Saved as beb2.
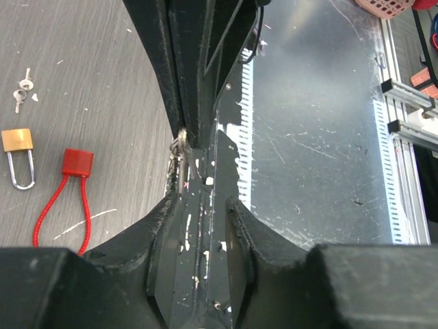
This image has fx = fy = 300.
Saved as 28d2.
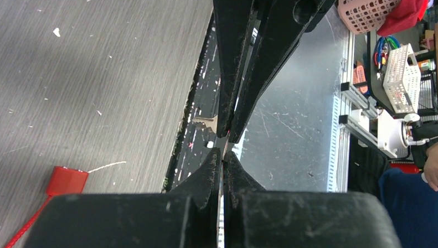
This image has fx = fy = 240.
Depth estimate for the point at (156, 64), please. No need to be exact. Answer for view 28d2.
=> 368 mm
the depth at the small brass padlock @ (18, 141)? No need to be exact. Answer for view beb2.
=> 335 mm
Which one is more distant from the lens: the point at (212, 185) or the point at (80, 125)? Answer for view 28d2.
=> The point at (80, 125)
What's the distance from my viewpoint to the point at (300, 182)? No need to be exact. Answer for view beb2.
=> 533 mm
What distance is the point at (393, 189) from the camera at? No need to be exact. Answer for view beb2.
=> 648 mm
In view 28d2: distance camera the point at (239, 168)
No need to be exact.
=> 107 mm
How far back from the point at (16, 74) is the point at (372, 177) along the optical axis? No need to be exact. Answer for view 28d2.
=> 765 mm
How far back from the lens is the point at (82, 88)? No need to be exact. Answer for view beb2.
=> 402 mm
